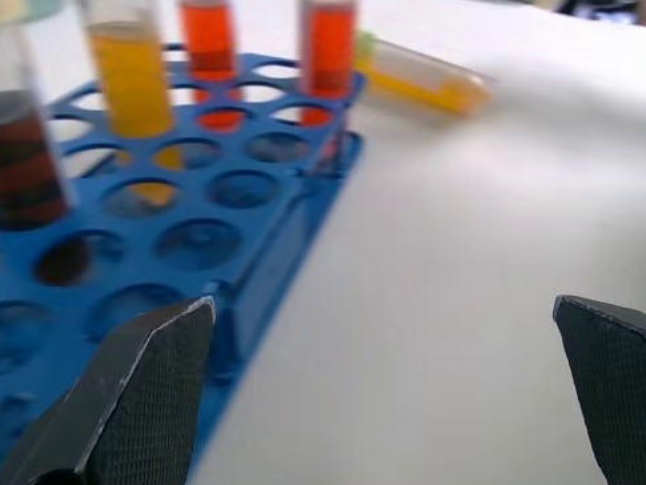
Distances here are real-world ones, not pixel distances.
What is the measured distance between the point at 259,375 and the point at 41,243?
86 mm

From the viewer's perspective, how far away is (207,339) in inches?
3.86

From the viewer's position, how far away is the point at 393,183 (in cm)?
29.8

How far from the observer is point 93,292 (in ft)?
0.520

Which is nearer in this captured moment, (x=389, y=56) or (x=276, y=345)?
(x=276, y=345)

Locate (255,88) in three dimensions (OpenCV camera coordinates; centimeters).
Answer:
(-3.9, -8.8, 30.7)

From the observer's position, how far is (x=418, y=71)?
37.6cm

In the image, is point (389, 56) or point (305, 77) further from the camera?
point (389, 56)

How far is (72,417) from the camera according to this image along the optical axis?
0.060 meters

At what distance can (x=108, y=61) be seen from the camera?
0.218 m

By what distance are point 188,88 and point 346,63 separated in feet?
0.289

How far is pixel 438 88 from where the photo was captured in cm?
37.2

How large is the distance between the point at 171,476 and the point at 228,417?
10.1 centimetres

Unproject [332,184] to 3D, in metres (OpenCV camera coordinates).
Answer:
(0.005, -0.031, 0.286)

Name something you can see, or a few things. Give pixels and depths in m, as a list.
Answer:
- yellow tube [424,75]: 0.374 m

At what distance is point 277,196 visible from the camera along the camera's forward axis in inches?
7.89

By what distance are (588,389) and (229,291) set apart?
0.349 feet
